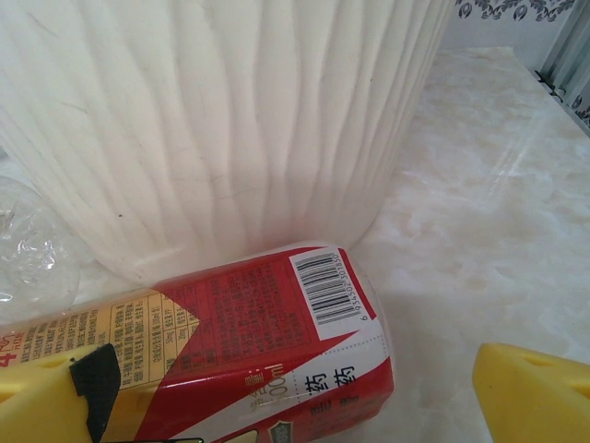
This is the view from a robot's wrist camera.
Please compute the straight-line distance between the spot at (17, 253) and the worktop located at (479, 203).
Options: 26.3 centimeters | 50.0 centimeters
26.3 centimeters

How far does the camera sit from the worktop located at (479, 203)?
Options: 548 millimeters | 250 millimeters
250 millimeters

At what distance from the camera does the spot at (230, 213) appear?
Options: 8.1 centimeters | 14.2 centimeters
14.2 centimeters

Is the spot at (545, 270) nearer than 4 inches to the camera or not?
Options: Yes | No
No

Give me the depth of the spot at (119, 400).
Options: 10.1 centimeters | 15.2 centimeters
10.1 centimeters

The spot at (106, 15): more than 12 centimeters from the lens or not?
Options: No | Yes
No

